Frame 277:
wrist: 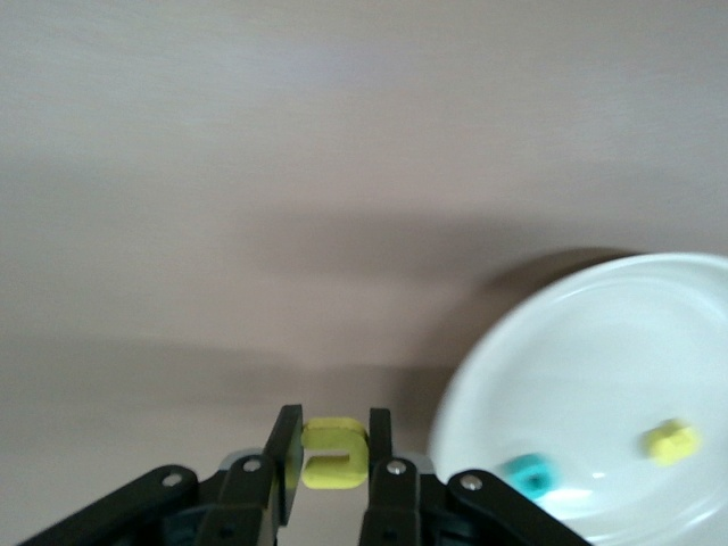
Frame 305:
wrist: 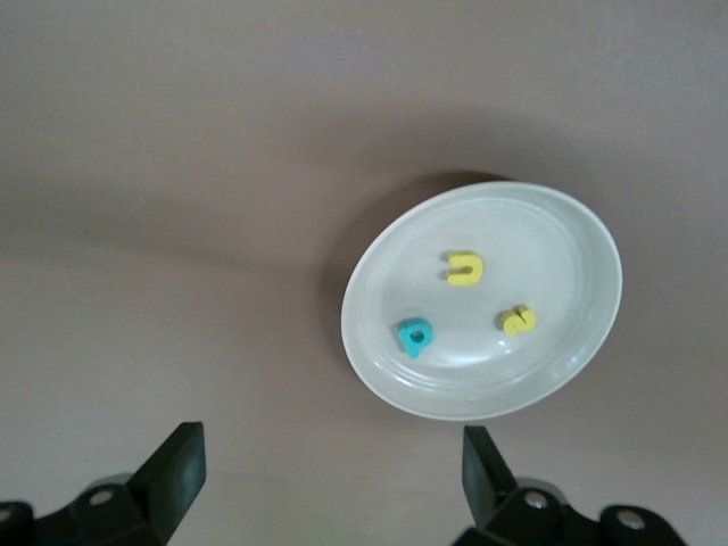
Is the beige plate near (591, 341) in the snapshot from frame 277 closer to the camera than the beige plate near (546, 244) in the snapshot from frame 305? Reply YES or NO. YES.
